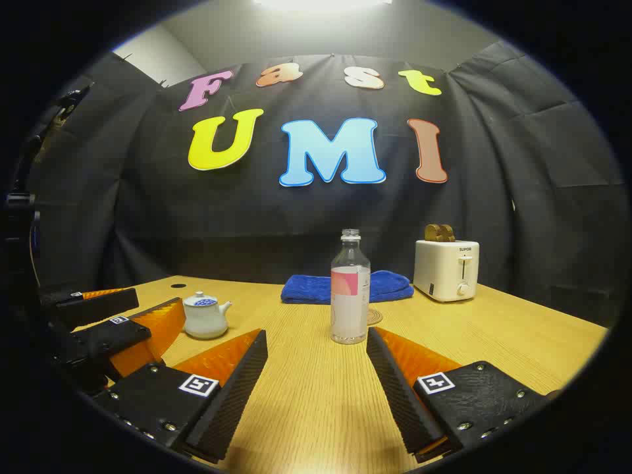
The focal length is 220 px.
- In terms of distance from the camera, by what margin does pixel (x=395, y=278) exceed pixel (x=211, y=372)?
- 18.8 inches
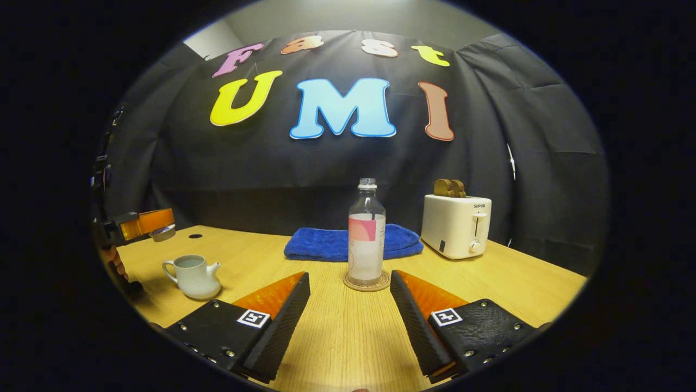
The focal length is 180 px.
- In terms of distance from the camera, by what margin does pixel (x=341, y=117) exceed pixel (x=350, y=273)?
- 10.3 inches
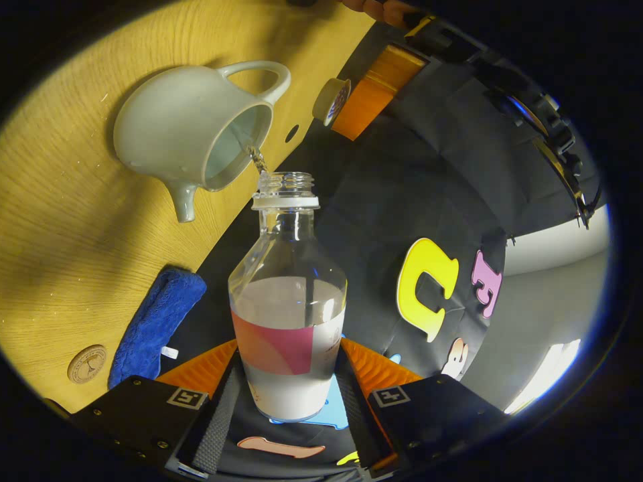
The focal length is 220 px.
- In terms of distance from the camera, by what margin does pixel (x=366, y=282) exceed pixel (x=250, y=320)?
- 17.3 inches
